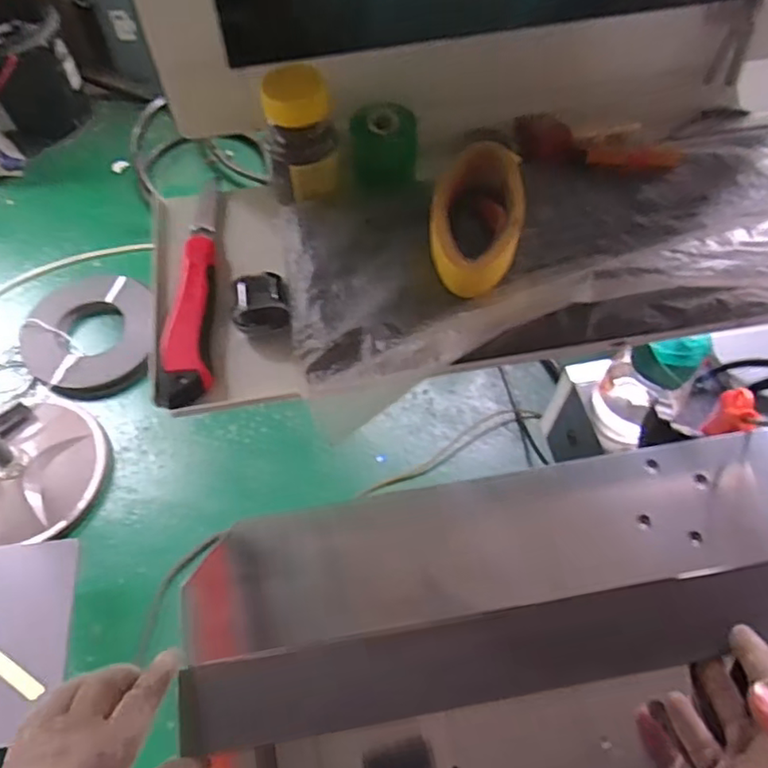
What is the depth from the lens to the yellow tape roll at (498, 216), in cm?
44.5
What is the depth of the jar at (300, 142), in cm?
46.0
